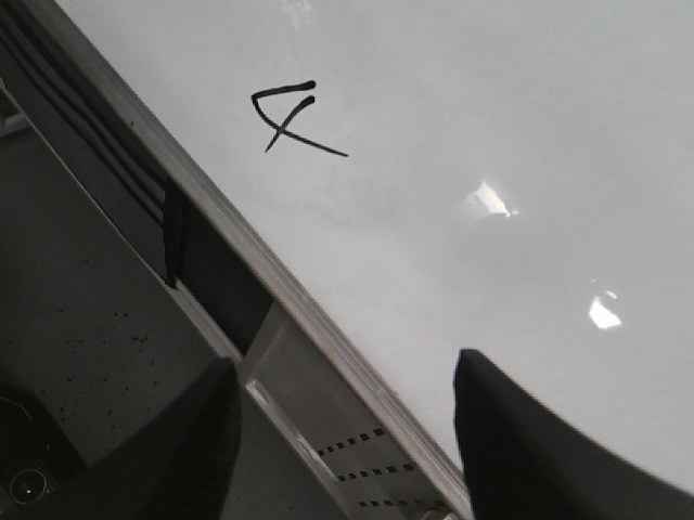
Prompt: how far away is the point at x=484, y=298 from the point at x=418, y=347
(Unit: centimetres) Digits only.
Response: 4.9

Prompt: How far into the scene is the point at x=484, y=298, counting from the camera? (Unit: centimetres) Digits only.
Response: 29.3

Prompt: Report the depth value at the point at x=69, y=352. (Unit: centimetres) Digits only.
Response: 103.5

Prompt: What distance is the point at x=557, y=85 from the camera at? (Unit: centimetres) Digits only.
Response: 26.3

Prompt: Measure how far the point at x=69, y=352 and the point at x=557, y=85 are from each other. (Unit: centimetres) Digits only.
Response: 104.5

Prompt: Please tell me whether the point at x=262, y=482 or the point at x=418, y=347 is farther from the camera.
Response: point at x=262, y=482

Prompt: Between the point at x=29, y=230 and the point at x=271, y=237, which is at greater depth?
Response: point at x=29, y=230

